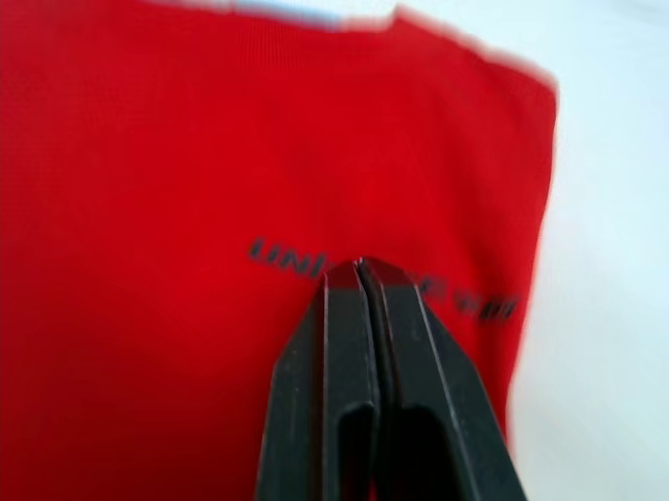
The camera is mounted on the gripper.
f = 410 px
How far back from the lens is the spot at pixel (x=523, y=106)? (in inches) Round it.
~5 inches
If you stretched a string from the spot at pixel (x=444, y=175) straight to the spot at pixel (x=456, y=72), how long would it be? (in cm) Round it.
~4 centimeters
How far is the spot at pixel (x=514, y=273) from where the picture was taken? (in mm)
~100 millimeters
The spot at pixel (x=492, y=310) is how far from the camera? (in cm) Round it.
~10 centimeters
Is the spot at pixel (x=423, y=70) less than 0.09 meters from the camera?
no
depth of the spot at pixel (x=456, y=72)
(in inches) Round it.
~5 inches
